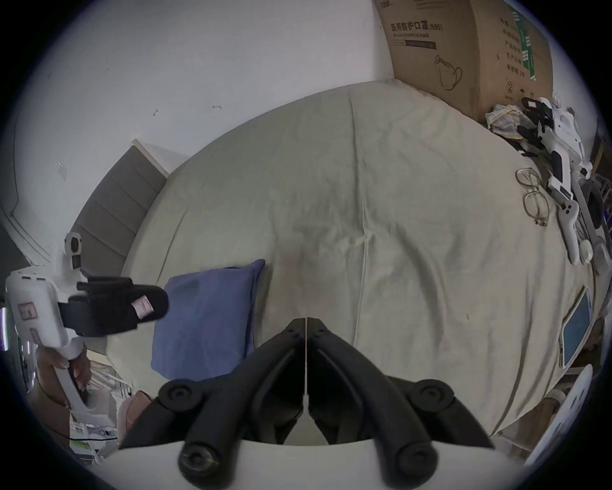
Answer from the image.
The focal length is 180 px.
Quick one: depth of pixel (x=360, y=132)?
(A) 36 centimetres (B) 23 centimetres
(A)
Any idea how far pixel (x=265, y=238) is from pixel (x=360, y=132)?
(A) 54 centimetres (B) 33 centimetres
(B)
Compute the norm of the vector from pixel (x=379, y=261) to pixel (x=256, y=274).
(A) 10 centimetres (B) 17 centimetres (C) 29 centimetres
(B)
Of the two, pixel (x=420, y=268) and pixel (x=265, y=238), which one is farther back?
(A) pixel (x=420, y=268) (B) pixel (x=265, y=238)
(B)
